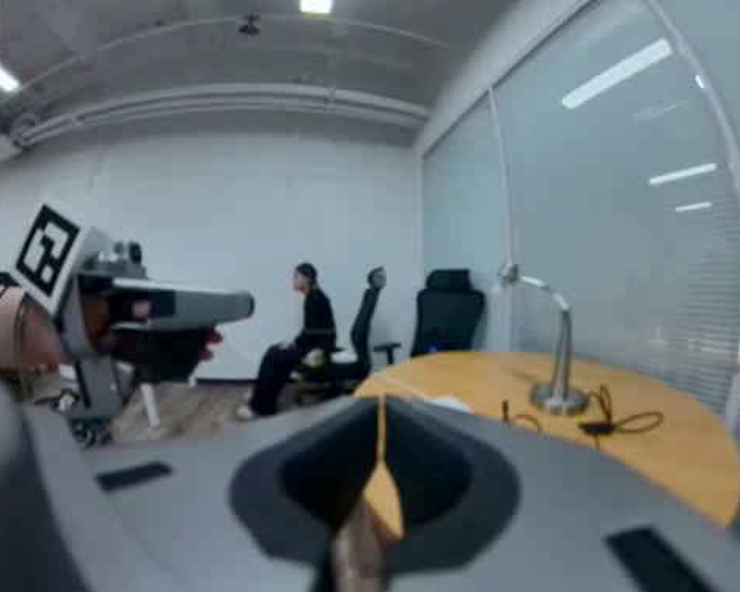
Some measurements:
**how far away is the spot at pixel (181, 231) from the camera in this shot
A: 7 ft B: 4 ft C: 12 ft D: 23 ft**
A

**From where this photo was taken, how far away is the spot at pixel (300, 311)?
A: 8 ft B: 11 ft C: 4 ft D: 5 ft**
A

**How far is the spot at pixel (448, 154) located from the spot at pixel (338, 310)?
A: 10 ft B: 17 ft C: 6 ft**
C

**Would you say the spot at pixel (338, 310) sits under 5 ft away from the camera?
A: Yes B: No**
B

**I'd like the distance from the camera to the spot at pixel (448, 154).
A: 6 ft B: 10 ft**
A

